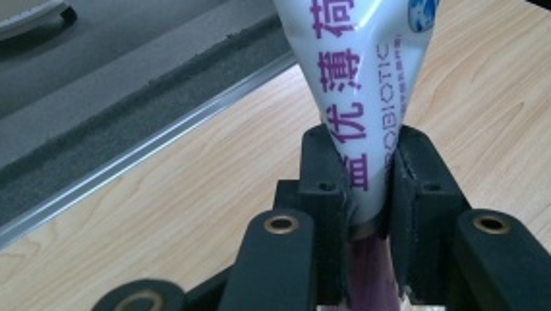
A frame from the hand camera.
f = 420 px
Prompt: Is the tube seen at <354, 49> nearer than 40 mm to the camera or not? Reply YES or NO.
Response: NO

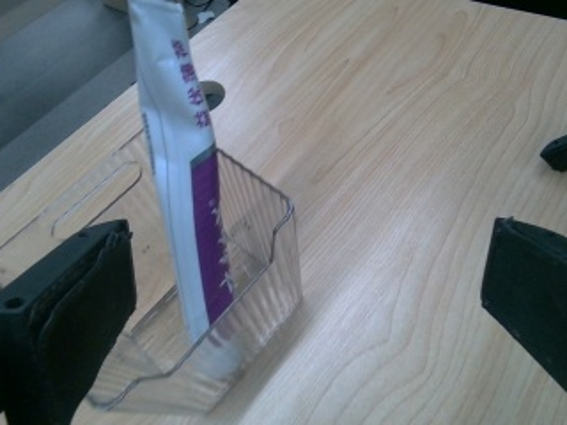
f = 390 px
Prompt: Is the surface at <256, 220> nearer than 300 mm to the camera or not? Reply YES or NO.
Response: YES

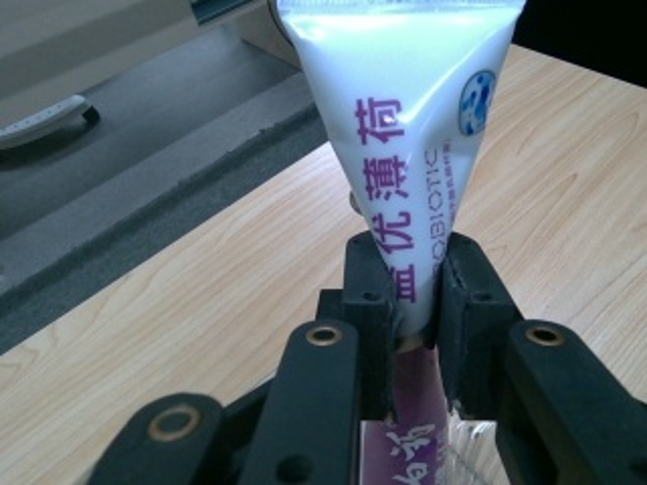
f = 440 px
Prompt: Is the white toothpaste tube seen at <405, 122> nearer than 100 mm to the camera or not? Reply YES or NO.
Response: YES

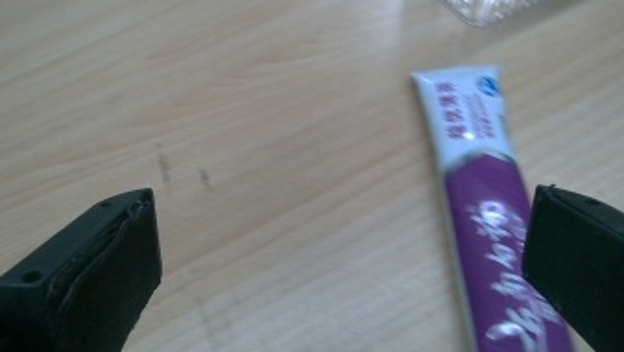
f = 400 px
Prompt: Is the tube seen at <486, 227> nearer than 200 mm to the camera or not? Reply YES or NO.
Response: YES

